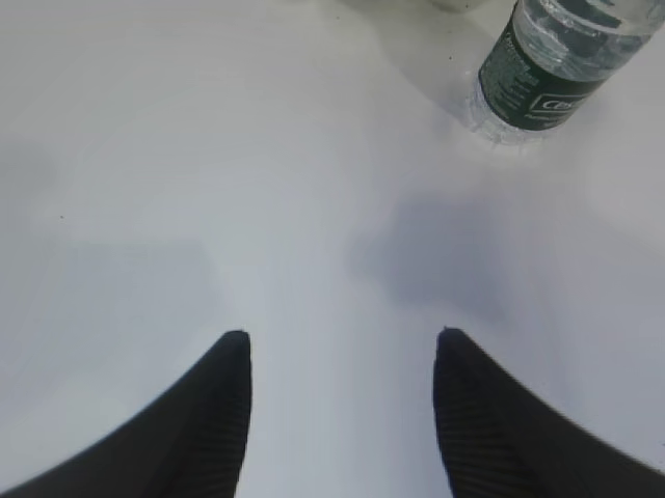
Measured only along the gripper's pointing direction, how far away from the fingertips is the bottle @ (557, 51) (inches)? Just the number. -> 6.0
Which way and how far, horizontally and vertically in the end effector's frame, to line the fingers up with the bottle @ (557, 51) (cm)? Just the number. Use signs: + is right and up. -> [+10.1, +6.6]
